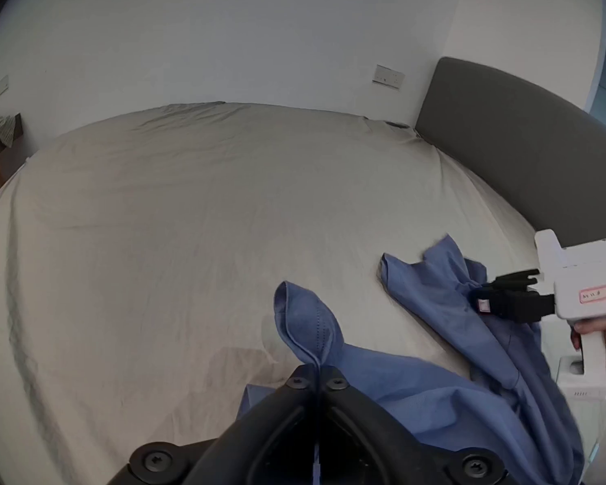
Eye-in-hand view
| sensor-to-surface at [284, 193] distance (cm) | 39.1 |
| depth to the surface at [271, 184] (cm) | 40.9 |
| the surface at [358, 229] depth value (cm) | 34.8 |
